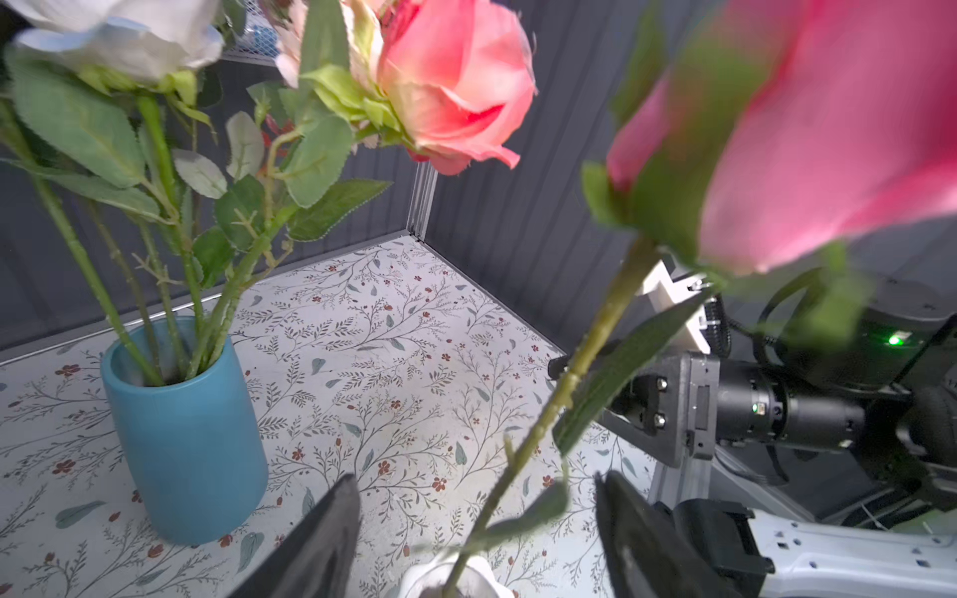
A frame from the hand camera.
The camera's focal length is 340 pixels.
(1) Where should a text box go to avoid covering the broad leaf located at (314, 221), right or left?
Solution: Right
(2) Would shifting the gripper to the right, as the camera sees it, shrink its sideways misalignment with the blue vase?
Solution: No
(3) If I draw an arrow from the gripper to the broad leaf, does it point right or left?
Solution: Left
